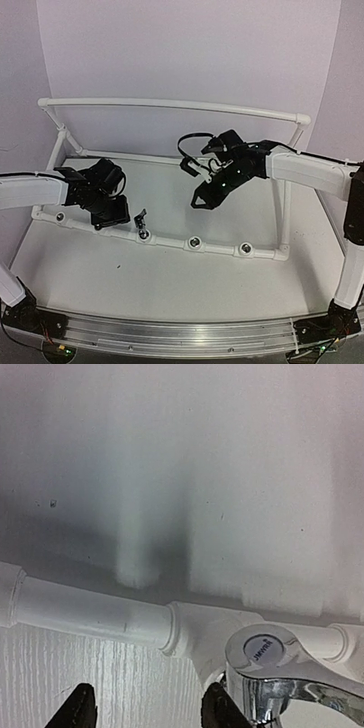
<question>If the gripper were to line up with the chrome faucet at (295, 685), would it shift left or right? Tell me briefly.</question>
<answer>Compared with the jaws, the chrome faucet at (295, 685) is off to the right.</answer>
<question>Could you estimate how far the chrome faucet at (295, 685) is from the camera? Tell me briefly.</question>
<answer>The distance between the lens and the chrome faucet at (295, 685) is 3 in.</answer>
